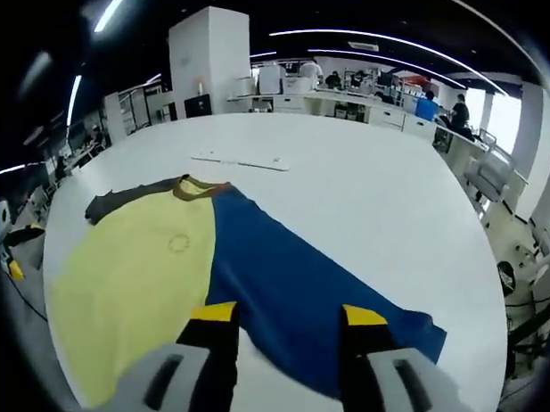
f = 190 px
how far the point at (404, 272) from the point at (197, 112)
I need it in cm. Roughly is fine. -> 287 centimetres
Which of the point at (336, 62) or the point at (235, 118) is the shorter distance from the camera? -> the point at (235, 118)
Can you tell how much farther the camera is from the point at (405, 96) than from the point at (404, 272) in cm? Roughly is fine. -> 167 centimetres
How much distance separates the camera from the point at (421, 251) in cm? Roughly is fine. -> 20 centimetres
